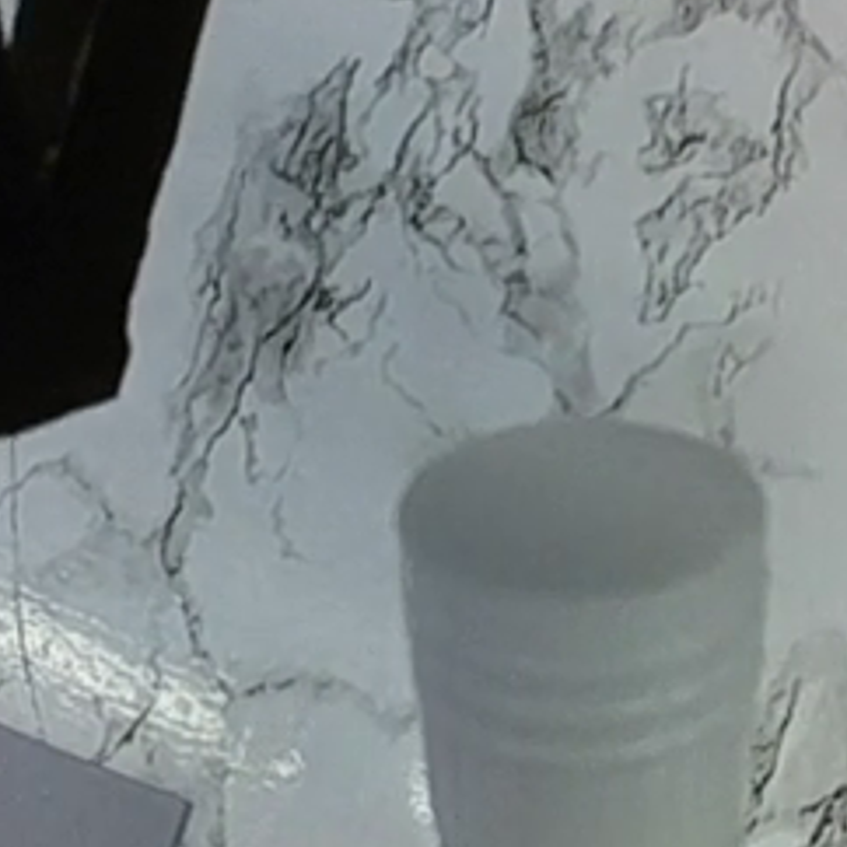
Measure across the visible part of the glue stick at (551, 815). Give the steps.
Actual size ≈ 1.8 cm
Edges: (435, 815), (743, 815)
Size in the image = 743 − 435 = 308 px
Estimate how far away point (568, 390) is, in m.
0.274
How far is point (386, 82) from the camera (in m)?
0.290
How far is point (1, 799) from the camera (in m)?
0.218
